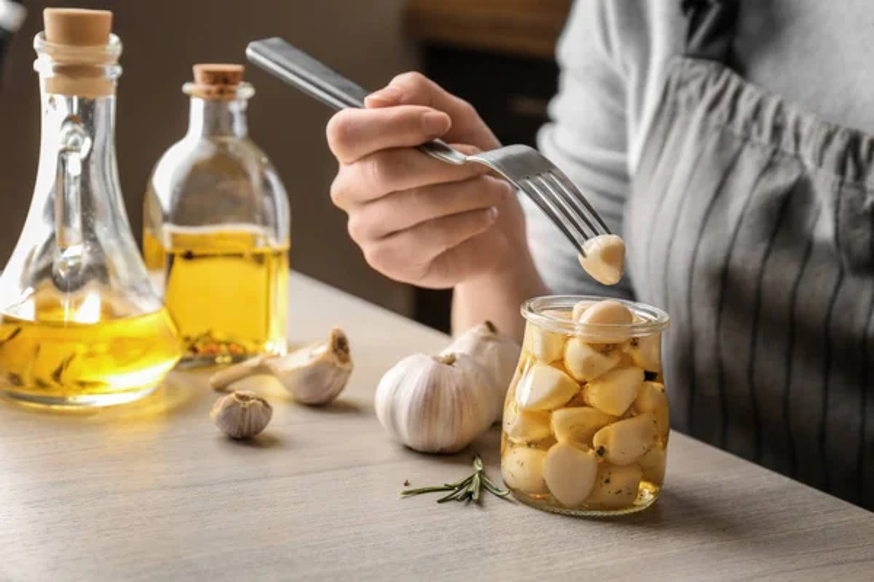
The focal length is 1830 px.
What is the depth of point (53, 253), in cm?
89.7
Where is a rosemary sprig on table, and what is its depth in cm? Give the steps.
Pixel: (463, 486)
Edge pixels: (401, 495), (506, 489)
Size in the image = √((506 - 401)² + (495 - 489)²) = 105 px
Real size ≈ 4.6 cm
Distance from the camera = focal length · real size / size in the image = 1830 · 4.6 / 105 = 80.2 cm
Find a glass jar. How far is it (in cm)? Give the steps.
Pixel: (219, 227)
Edge pixels: (210, 64), (227, 361)
Size in the image = √((227 - 210)² + (361 - 64)²) = 297 px
Real size ≈ 15.9 cm
Distance from the camera = focal length · real size / size in the image = 1830 · 15.9 / 297 = 98.0 cm
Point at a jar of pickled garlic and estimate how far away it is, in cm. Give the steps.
Pixel: (586, 406)
Edge pixels: (577, 514), (595, 299)
Size in the image = √((595 - 577)² + (514 - 299)²) = 216 px
Real size ≈ 9.1 cm
Distance from the camera = focal length · real size / size in the image = 1830 · 9.1 / 216 = 77.1 cm
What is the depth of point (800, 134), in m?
1.029
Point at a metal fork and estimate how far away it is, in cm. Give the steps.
Pixel: (497, 160)
Edge pixels: (249, 44), (608, 230)
Size in the image = √((608 - 249)² + (230 - 44)²) = 404 px
Real size ≈ 18.6 cm
Distance from the camera = focal length · real size / size in the image = 1830 · 18.6 / 404 = 84.3 cm
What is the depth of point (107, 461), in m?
0.813
